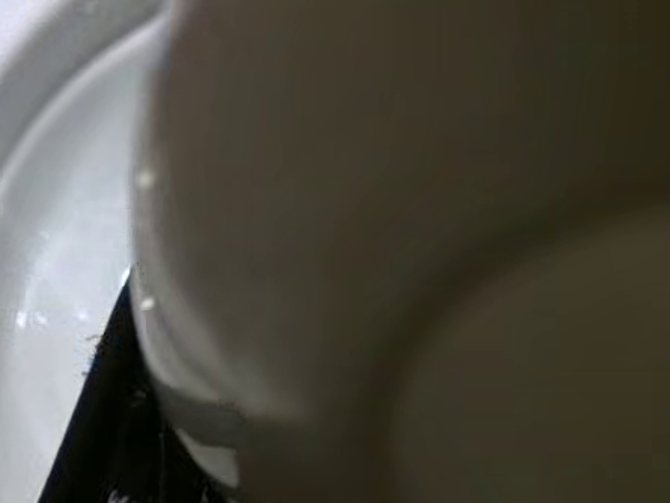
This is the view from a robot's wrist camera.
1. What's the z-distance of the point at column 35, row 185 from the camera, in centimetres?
The depth is 41.2 centimetres.
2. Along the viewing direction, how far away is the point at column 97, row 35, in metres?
Its depth is about 0.383 metres.
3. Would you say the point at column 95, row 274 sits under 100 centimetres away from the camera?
Yep.
